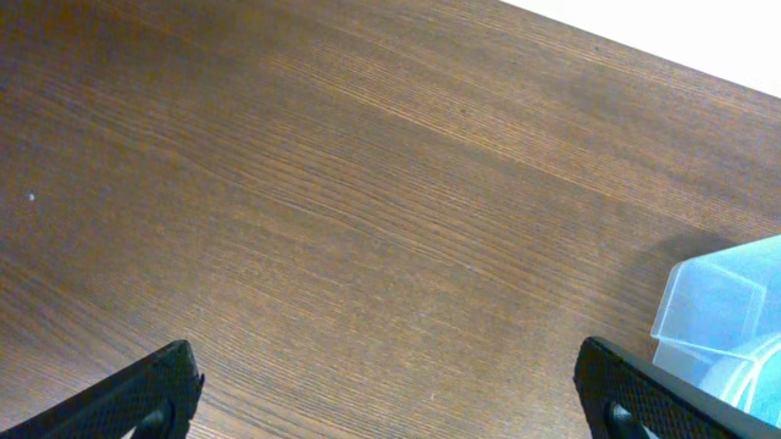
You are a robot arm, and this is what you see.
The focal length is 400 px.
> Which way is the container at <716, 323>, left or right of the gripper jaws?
Should be right.
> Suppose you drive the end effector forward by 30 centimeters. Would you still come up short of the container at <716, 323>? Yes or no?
no
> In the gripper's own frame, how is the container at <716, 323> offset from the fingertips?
It's 25.3 centimeters right, 13.5 centimeters down and 16.9 centimeters forward.
